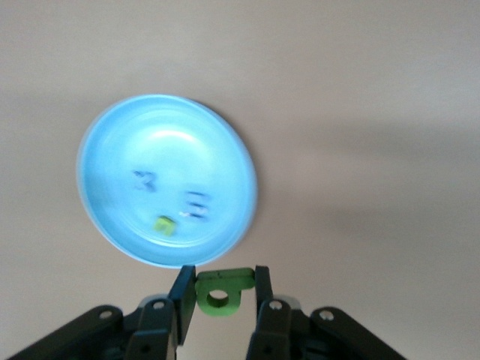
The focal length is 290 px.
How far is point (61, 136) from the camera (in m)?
0.349
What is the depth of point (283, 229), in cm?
34.5
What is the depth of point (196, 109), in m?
0.298
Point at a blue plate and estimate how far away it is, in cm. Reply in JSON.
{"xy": [166, 172], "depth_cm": 33.8}
